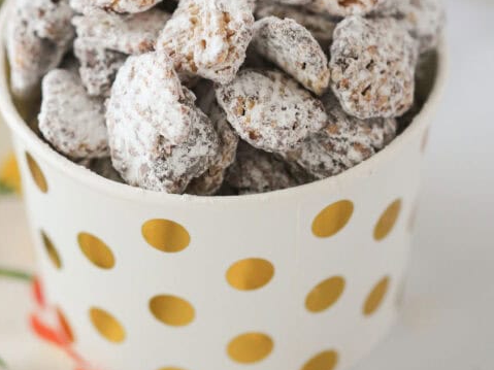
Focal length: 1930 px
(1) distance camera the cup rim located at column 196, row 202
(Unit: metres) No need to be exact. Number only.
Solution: 0.39
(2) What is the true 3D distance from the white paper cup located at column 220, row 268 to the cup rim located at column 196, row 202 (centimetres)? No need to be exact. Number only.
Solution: 2
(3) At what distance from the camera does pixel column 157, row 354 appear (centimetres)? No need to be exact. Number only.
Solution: 43
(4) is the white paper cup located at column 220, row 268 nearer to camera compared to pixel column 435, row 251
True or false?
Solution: true
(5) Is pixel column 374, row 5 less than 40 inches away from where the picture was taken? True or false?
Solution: true
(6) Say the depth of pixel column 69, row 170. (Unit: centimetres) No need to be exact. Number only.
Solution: 40
